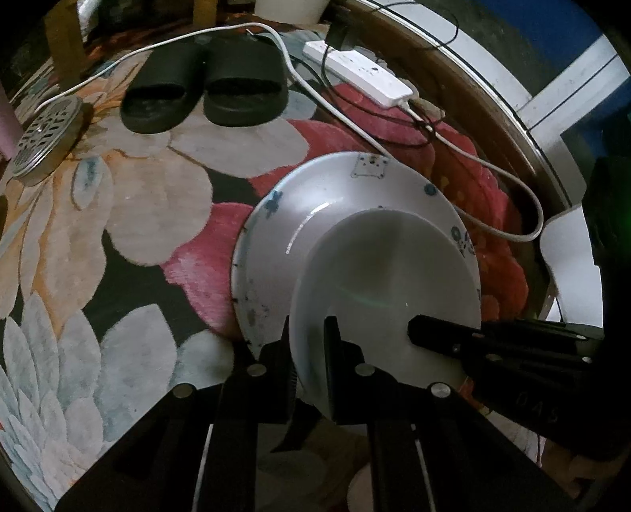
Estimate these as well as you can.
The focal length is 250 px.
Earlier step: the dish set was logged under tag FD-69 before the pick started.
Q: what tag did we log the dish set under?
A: Tag FD-69
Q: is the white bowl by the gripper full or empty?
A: The white bowl is empty.
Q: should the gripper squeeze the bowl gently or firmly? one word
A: Gently
Q: Please compute the straight-line distance between the power strip @ (359, 72) and the small bowl @ (388, 284). Round it.
A: 13 inches.
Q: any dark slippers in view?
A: Yes, a dark pair.
